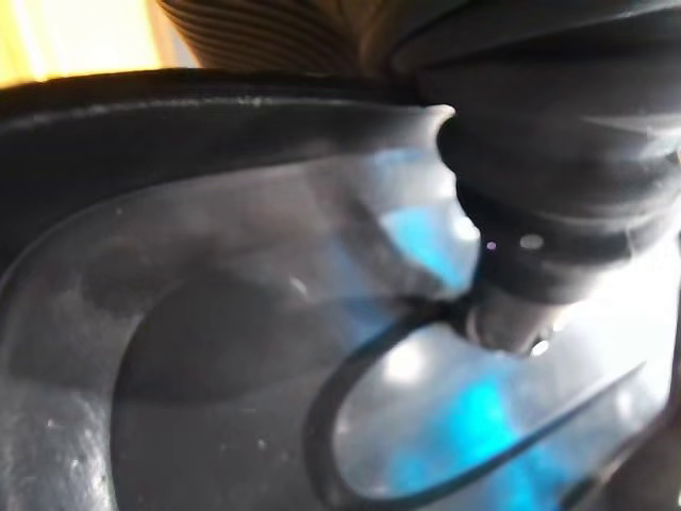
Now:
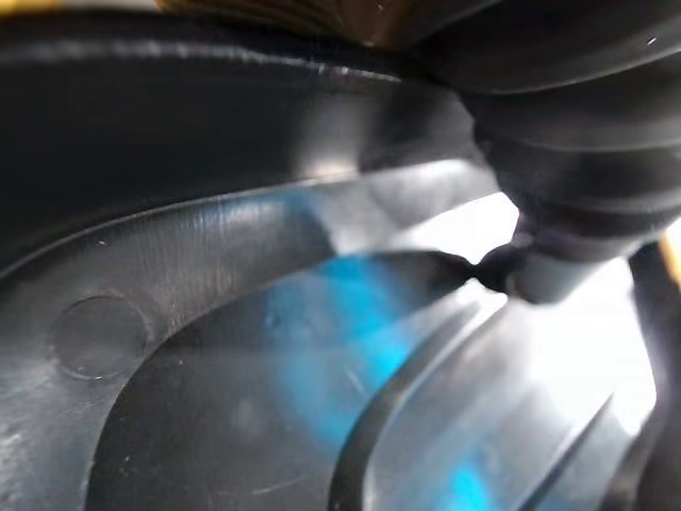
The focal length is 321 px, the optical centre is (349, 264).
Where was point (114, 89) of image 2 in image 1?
on the gripper
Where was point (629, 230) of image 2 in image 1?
on the gripper
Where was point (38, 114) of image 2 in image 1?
on the gripper
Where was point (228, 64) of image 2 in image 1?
on the gripper
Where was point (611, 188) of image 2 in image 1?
on the gripper
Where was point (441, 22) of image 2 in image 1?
on the gripper
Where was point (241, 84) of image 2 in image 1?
on the gripper
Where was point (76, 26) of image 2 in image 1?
on the gripper
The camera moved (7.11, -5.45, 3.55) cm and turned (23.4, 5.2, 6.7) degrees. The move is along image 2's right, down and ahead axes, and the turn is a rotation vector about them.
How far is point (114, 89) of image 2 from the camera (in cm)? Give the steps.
Match in image 1: it moves with the camera, so can't triangulate
Depth by eye ≈ 6.4 cm
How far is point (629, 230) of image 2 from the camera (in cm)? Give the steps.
Match in image 1: it moves with the camera, so can't triangulate
Depth by eye ≈ 7.9 cm
